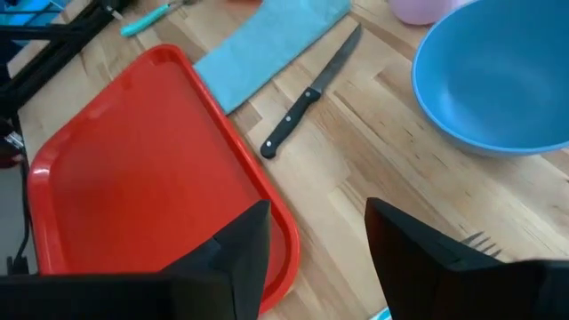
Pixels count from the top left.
The camera's distance to the tray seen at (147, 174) comes out to 42.4 cm.
In the wrist camera image, pointing straight at the blue bowl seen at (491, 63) requires the gripper to move up.
In the photo, the blue bowl is found to the right of the gripper.
Relative to the end effector, the tray falls on the left.
For the fingertips to be even with the blue bowl, the arm must advance 20.8 cm.
